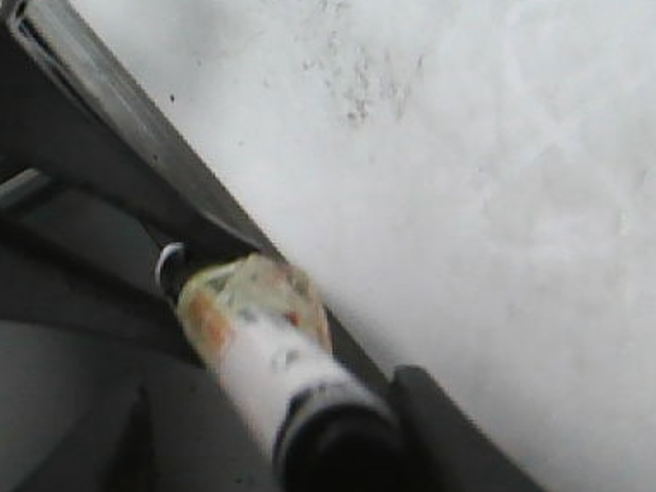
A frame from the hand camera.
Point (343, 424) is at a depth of 9.6 cm.
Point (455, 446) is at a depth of 9.0 cm.
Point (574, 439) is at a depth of 21.5 cm.
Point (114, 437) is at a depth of 9.1 cm.
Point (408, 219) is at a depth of 23.6 cm.
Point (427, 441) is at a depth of 9.2 cm.
